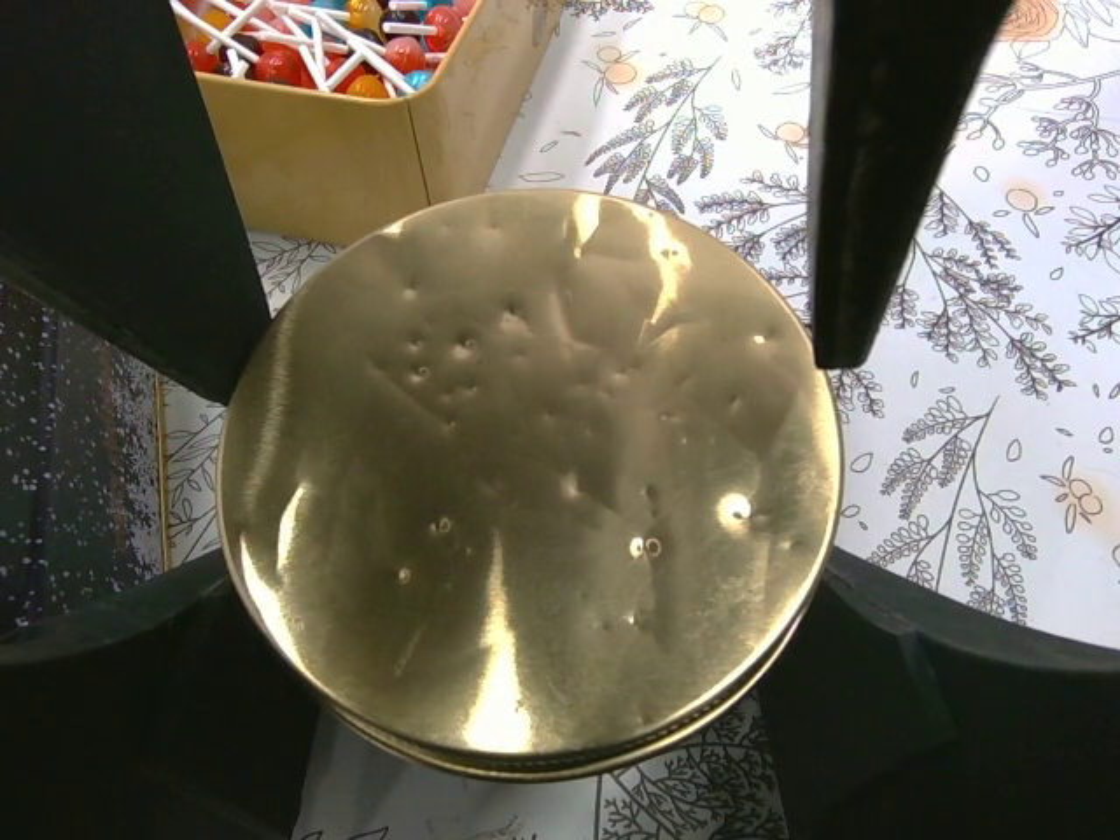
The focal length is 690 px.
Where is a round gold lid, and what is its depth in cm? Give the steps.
Pixel: (534, 482)
Endpoints: (312, 684), (756, 274)
Apparent span = sqrt((756 - 312)**2 + (684 - 274)**2) = 604 px
Real span ~ 7.9 cm
Depth = focal length * real span / apparent span = 690 * 7.9 / 604 = 9.0 cm
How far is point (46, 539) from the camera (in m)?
0.107
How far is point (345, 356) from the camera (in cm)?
9.6
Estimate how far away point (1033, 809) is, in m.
0.060
